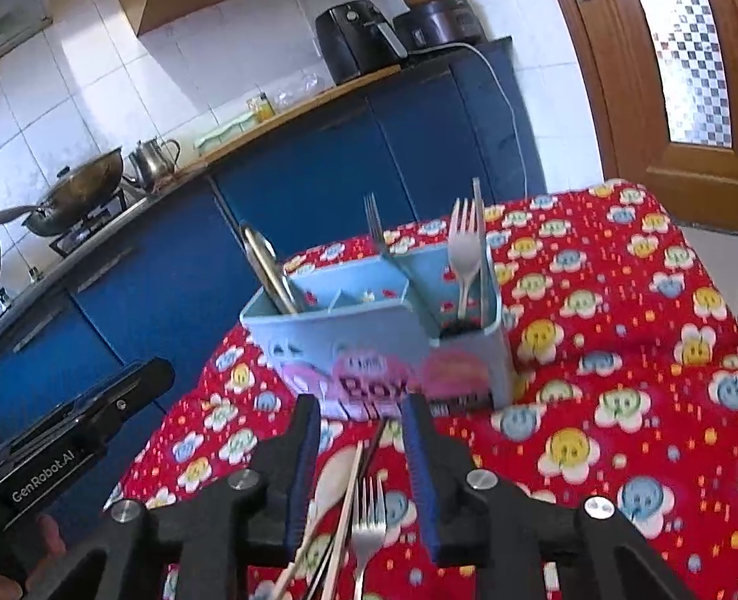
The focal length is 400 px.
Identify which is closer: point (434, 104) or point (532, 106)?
point (434, 104)

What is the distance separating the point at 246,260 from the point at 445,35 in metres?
1.08

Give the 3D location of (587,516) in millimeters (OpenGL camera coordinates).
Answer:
(46, -45, -64)

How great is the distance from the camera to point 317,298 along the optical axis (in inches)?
13.27

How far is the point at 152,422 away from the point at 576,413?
2.800ft

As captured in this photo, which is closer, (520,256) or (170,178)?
(520,256)

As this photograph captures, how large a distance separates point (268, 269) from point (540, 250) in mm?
281

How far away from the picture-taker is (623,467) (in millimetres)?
187

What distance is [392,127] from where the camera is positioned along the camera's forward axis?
1016mm

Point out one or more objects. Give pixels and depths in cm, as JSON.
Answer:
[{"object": "metal fork", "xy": [364, 542], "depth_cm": 22.0}, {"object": "wooden spoon", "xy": [322, 509], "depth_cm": 25.2}, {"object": "light blue utensil holder", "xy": [377, 329], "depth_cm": 25.2}, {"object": "white plastic fork", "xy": [465, 258], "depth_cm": 26.9}, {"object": "red flowered tablecloth", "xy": [648, 374], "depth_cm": 23.8}, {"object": "dark flat utensil", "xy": [270, 270], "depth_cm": 32.9}]

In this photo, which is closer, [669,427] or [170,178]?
[669,427]

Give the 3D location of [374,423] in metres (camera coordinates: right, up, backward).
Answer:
(0.004, -0.099, -0.308)

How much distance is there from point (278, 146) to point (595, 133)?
119.2 cm

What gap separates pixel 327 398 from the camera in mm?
315

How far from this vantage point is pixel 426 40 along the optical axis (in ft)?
4.02

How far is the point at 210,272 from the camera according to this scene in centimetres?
80.4

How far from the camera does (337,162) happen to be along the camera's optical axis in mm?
939

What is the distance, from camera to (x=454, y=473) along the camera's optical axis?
0.08 meters
